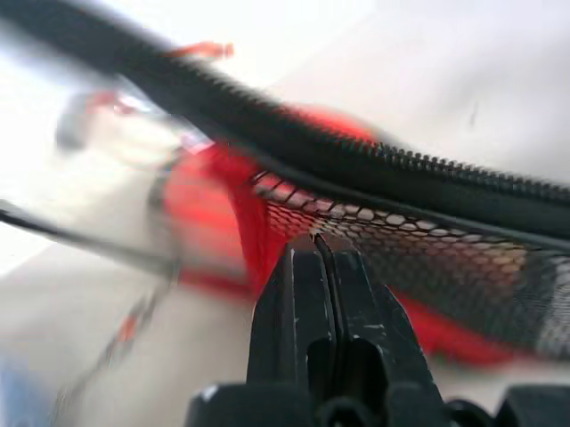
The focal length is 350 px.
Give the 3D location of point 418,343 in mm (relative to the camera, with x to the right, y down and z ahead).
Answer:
(23, 23, 61)

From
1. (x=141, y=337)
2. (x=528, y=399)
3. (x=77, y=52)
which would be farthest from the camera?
(x=141, y=337)

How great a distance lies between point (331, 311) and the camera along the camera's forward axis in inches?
2.54

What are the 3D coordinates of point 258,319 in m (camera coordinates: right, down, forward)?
(-0.005, 0.021, 0.071)

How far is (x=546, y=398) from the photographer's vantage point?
49mm

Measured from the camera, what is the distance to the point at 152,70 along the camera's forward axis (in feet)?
0.30

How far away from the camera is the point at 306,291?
2.64 inches

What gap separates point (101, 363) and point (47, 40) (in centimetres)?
22.9

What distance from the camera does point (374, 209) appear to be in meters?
0.10

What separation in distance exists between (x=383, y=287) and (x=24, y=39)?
0.11 m

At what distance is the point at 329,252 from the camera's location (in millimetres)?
77

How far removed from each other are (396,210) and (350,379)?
0.05 metres

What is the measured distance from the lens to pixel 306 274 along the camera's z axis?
0.232 ft

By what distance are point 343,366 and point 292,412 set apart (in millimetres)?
13

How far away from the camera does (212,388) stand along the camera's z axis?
0.186 ft

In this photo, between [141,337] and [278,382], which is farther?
[141,337]

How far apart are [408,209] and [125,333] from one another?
0.789 ft

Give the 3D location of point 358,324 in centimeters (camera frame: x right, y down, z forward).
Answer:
(1.3, 1.9, 6.2)

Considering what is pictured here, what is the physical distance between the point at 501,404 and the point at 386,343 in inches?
0.71

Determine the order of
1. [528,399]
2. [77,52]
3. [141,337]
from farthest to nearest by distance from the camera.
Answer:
[141,337] → [77,52] → [528,399]

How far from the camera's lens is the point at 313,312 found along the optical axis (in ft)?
0.21

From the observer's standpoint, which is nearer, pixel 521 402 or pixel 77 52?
pixel 521 402
